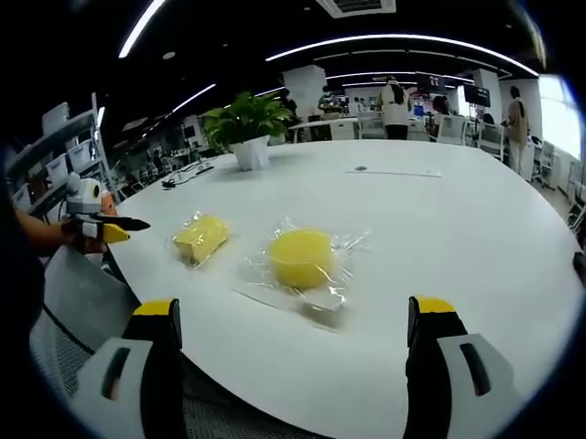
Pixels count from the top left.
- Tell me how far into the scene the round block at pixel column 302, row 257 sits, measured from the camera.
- roughly 21.6 cm
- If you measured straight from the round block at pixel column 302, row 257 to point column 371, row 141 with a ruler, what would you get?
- roughly 93.8 cm
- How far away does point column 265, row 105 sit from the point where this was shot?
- roughly 67.0 cm
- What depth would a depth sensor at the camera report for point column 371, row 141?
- roughly 93.2 cm
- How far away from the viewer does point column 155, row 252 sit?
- roughly 35.2 cm
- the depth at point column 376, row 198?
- roughly 38.3 cm
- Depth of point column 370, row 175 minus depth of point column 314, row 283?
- roughly 28.6 cm
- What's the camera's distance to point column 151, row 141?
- roughly 431.7 cm
